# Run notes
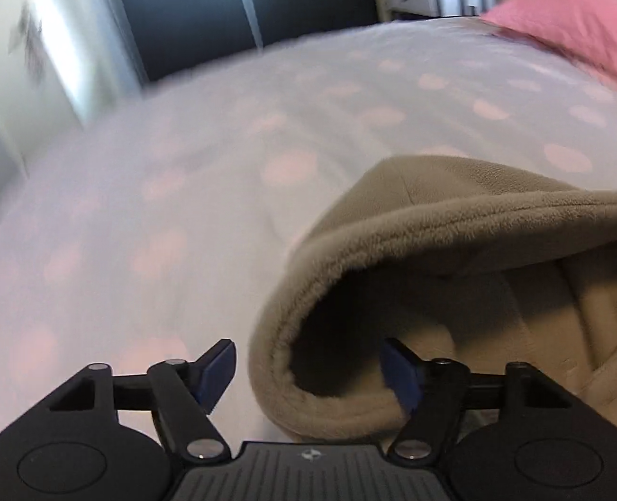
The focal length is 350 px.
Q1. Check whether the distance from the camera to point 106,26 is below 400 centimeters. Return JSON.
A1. {"value": true}

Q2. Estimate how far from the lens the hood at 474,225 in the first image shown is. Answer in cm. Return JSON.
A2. {"value_cm": 12.8}

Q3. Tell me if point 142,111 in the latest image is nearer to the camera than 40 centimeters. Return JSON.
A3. {"value": false}

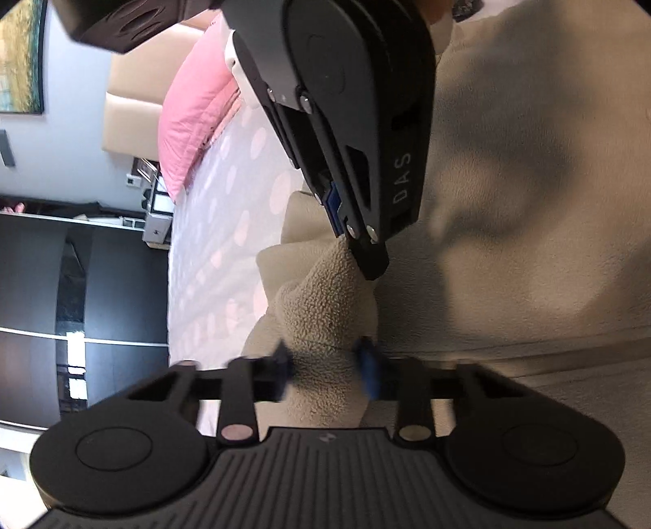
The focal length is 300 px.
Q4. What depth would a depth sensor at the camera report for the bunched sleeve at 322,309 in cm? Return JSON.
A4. {"value_cm": 13.5}

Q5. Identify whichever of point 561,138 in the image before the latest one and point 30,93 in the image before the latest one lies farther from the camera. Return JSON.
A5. {"value": "point 30,93 in the image before the latest one"}

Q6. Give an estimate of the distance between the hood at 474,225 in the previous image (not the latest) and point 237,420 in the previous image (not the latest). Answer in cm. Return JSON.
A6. {"value_cm": 17.8}

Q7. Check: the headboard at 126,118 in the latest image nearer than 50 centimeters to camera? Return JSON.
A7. {"value": false}

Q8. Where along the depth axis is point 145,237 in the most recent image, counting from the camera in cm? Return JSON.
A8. {"value_cm": 181.4}

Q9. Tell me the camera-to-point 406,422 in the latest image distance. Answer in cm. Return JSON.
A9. {"value_cm": 6.4}

